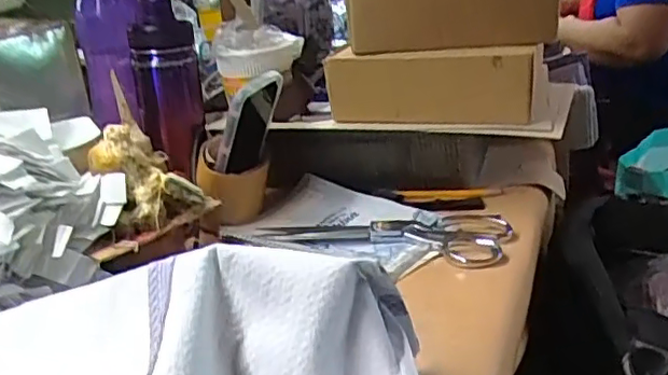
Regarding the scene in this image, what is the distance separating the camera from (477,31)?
76.0 centimetres

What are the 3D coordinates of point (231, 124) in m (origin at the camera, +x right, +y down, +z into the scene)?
(-0.097, -0.059, 0.613)

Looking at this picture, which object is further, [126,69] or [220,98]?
[220,98]

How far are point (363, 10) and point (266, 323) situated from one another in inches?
15.59

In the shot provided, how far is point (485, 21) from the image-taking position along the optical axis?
2.450 ft

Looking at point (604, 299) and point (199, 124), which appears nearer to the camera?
point (604, 299)

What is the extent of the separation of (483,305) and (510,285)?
39 mm

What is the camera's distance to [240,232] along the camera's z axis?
25.70 inches

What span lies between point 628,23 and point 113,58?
109.7 cm

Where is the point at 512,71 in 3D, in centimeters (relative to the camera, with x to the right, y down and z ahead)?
(17.6, -11.4, 64.2)

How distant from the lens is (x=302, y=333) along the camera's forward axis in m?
0.367

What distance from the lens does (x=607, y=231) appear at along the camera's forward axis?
0.746 metres

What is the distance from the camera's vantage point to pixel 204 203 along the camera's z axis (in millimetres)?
560

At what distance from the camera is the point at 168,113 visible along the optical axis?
2.337 ft

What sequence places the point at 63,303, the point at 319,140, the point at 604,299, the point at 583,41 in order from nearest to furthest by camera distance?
the point at 63,303 < the point at 604,299 < the point at 319,140 < the point at 583,41

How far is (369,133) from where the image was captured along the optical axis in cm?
69.0

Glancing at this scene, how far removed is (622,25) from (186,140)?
1039 mm

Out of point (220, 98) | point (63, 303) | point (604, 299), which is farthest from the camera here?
point (220, 98)

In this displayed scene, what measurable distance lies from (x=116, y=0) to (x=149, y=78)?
8.7 centimetres

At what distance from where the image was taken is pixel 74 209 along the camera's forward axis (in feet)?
1.635

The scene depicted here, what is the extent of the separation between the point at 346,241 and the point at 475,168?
21.4 centimetres

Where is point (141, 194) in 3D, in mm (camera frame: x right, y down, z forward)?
(-159, 6, 537)

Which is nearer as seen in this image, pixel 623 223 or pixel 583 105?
pixel 623 223
